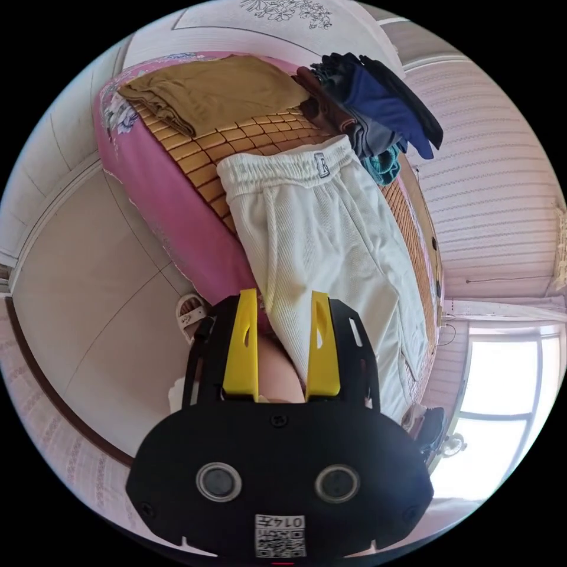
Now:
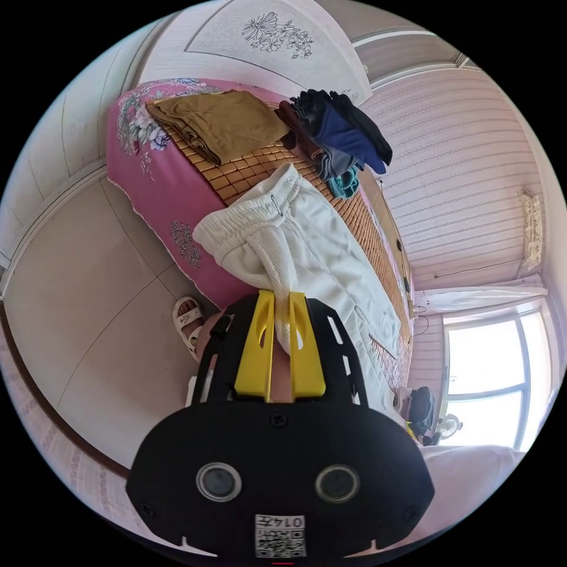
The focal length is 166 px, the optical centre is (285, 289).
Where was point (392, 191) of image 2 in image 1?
[429, 182]
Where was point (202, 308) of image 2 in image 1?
[206, 307]
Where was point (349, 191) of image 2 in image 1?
[388, 177]
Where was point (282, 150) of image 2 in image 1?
[299, 120]
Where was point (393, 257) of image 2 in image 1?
[428, 258]
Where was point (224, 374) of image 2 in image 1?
on the gripper
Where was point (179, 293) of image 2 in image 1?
[183, 290]
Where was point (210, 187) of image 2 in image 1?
[178, 168]
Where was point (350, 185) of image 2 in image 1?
[389, 170]
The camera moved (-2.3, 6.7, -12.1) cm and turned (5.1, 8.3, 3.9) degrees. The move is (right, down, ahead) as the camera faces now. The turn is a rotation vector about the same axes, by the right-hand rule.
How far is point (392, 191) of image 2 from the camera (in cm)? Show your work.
Match in image 1: (429, 182)
Lens distortion: too large to triangulate
Depth by eye: about 164.9 cm
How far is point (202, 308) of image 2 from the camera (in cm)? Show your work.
Match in image 1: (206, 307)
Lens distortion: too large to triangulate
Depth by eye: about 73.0 cm
